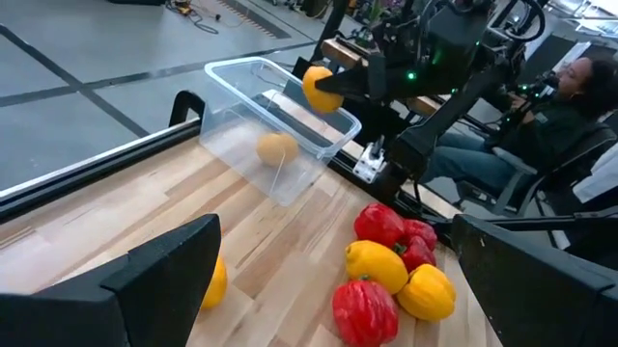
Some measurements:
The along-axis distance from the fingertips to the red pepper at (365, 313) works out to 8.3 inches.
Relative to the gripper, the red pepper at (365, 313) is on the right.
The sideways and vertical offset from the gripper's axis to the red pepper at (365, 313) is 2.2 inches right and 9.4 inches down.
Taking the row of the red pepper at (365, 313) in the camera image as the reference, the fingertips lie above it.
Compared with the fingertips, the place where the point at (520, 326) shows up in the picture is lower.
